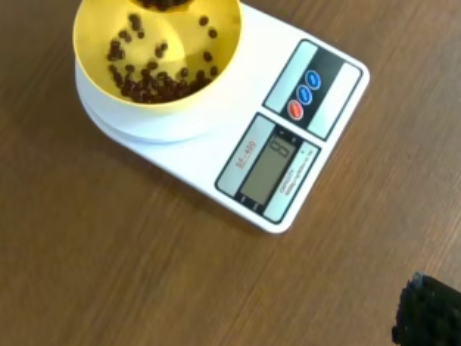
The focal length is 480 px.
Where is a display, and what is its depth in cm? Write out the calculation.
Position in the image: (258, 187)
Edge pixels: (252, 198), (285, 140)
Span in the image = √((285 − 252)² + (198 − 140)²) = 67 px
Real span ≈ 5.0 cm
Distance = focal length × real span ÷ span in the image = 480 × 5.0 ÷ 67 = 35.8 cm
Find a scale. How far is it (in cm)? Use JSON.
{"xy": [245, 145], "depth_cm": 36.1}
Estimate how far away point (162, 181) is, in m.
0.383
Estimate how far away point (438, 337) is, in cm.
8.6
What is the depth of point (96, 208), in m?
0.382
